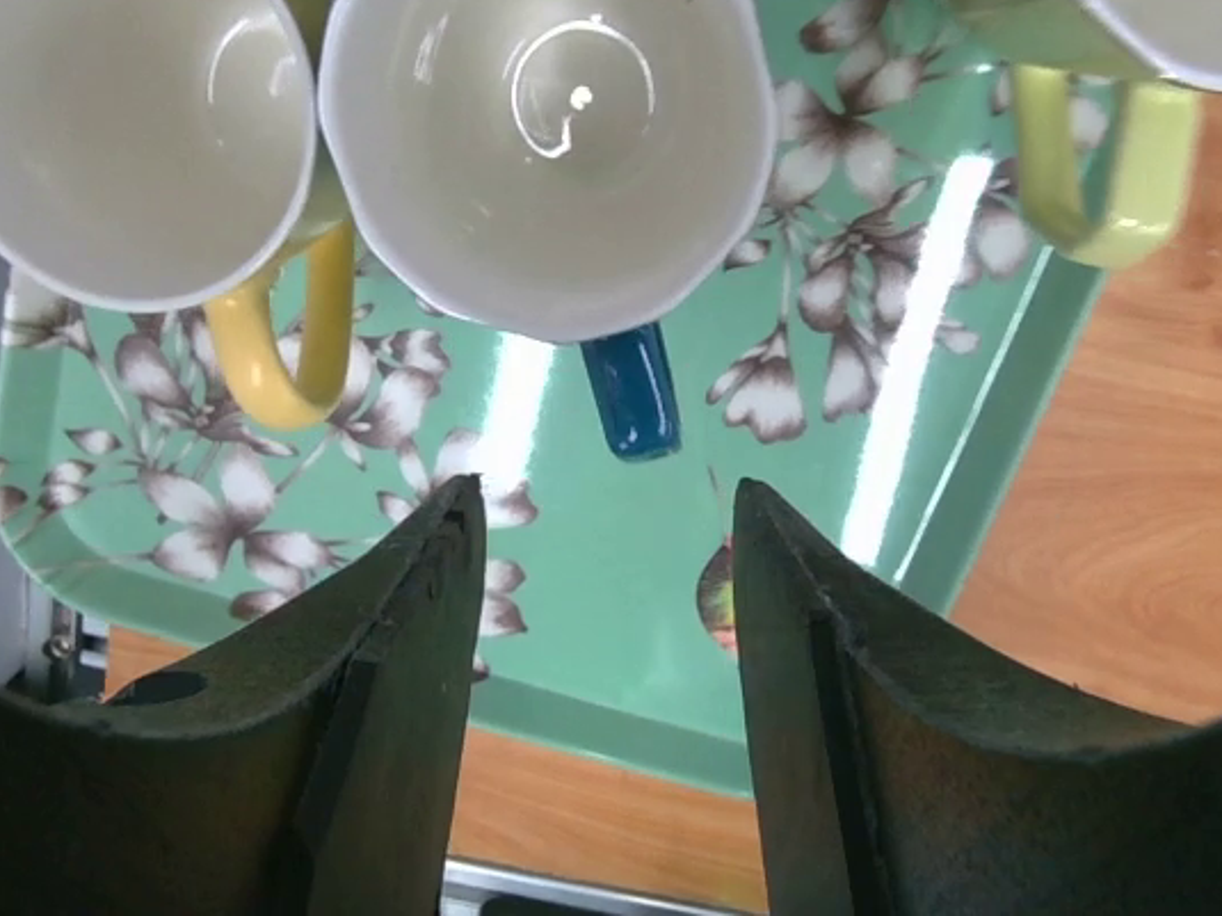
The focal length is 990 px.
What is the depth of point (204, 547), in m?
0.334
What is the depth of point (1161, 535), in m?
0.327
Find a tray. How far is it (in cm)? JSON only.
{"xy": [871, 339], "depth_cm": 30.6}
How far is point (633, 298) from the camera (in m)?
0.191
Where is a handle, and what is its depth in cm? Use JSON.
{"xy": [629, 368], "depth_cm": 20.7}
